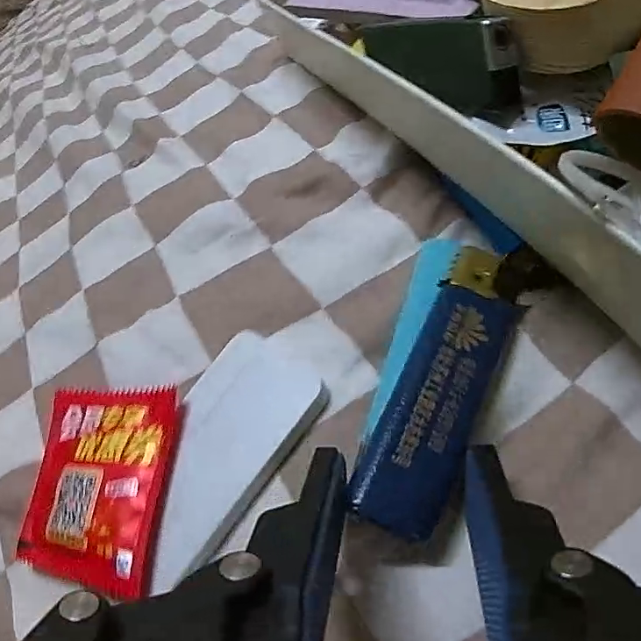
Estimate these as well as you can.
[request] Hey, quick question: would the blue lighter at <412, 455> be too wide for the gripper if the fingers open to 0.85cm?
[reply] Yes.
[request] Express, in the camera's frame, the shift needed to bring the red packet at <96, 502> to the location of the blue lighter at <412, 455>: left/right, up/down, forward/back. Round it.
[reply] 9cm right, 2cm up, 2cm back.
